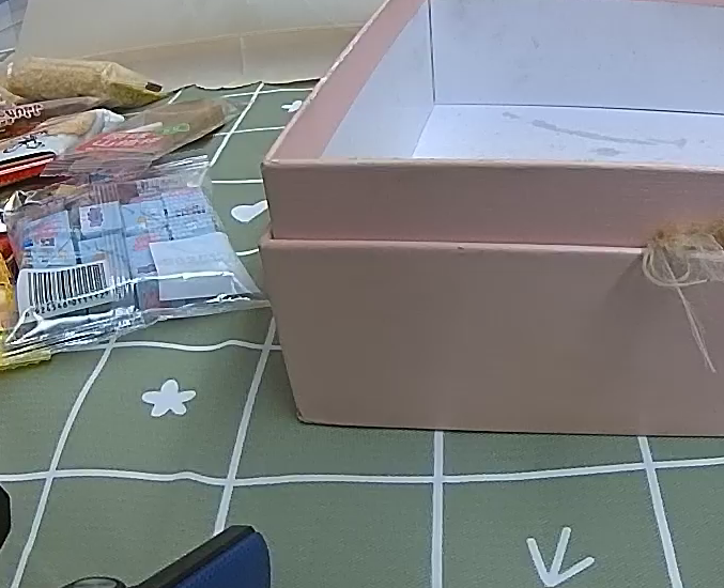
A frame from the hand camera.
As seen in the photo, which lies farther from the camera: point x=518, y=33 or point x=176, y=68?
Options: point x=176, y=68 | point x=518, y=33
point x=176, y=68
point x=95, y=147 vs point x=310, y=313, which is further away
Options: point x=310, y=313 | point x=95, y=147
point x=95, y=147
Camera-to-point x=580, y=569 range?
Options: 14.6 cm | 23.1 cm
14.6 cm
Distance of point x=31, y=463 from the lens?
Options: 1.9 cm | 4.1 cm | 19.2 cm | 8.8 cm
19.2 cm
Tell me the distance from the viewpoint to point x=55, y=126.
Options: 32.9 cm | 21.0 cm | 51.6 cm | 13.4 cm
32.9 cm
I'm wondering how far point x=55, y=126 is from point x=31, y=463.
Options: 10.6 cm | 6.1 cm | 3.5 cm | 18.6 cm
18.6 cm
